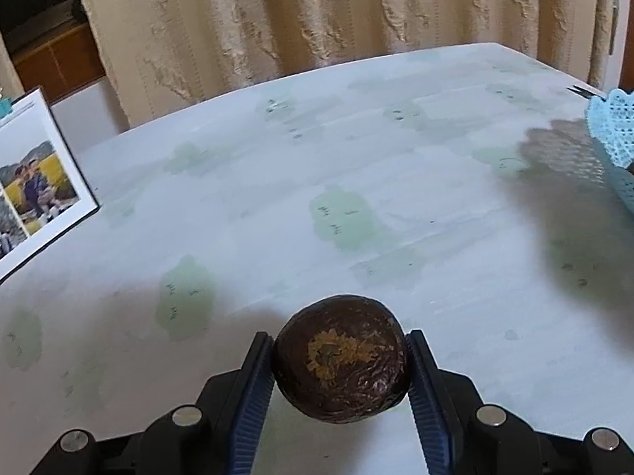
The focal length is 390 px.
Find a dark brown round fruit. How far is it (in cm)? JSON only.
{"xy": [341, 354], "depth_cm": 10.4}
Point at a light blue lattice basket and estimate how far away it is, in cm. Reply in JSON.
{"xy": [627, 124], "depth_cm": 27.8}
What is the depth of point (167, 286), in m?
0.253
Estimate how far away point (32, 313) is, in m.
0.248
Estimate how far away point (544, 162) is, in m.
0.298
